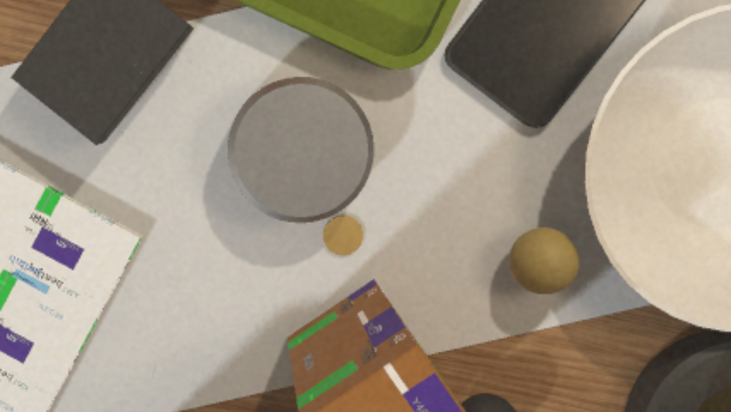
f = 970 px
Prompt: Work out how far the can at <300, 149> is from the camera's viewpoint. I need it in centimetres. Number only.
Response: 56.1

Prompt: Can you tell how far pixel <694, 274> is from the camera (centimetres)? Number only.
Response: 61.7

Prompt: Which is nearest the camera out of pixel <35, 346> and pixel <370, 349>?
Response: pixel <370, 349>

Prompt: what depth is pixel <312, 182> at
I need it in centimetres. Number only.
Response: 56.4

